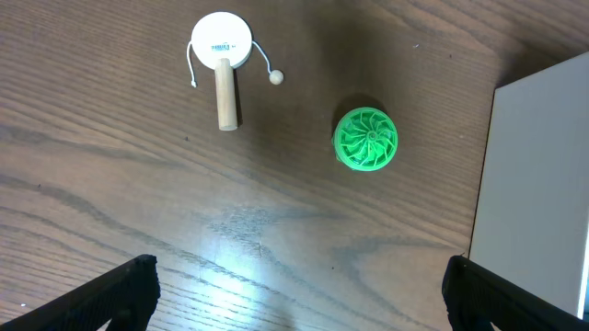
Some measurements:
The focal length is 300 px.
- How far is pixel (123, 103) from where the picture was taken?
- 253 mm
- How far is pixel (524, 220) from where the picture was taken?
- 212 mm
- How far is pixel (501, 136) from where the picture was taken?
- 258 mm
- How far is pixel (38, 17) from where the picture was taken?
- 251 mm
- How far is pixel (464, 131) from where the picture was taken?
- 271 mm
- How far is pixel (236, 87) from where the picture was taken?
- 259 mm
